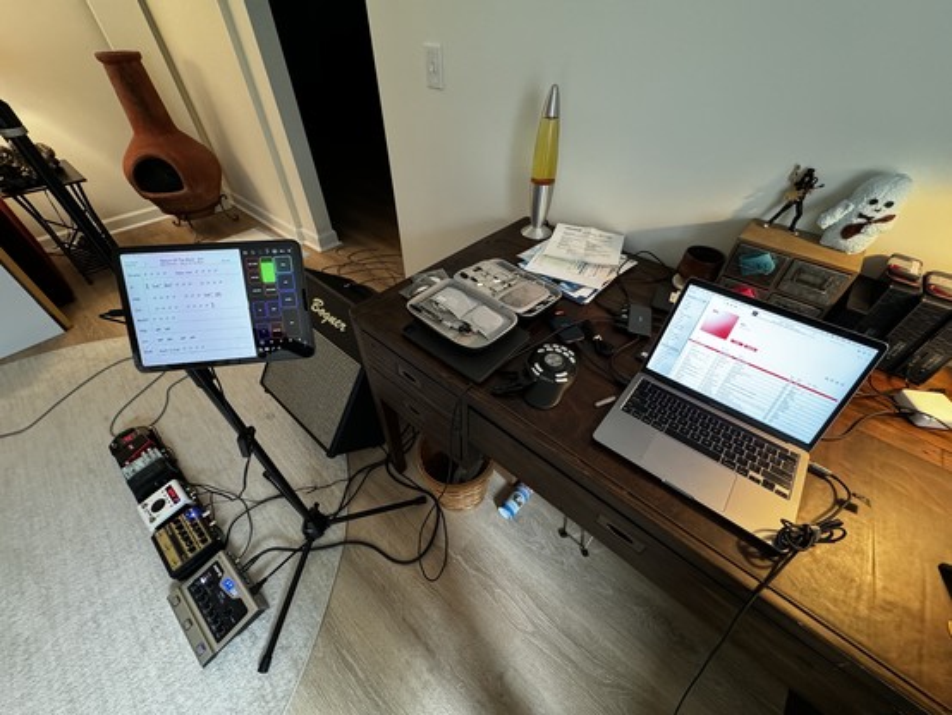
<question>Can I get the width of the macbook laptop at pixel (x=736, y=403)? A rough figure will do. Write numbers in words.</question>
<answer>three hundred twenty-five millimetres</answer>
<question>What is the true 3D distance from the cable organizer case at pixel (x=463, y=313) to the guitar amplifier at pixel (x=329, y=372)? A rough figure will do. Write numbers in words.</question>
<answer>five hundred thirty-eight millimetres</answer>
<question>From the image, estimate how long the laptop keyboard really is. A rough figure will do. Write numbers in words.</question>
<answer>two hundred fifty-five millimetres</answer>
